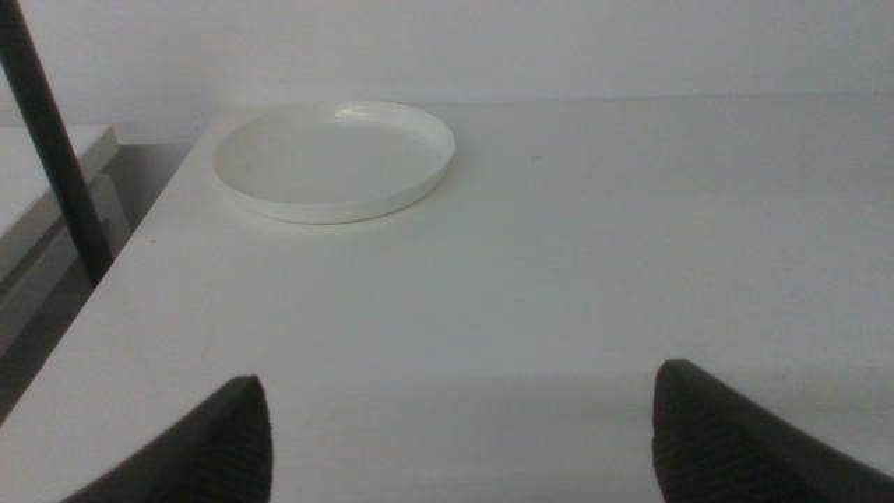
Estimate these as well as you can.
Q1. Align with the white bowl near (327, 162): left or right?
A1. left

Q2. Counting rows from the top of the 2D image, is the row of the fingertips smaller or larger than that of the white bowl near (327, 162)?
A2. larger

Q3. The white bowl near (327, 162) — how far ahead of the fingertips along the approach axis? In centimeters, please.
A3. 40.9

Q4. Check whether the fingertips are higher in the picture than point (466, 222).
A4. no

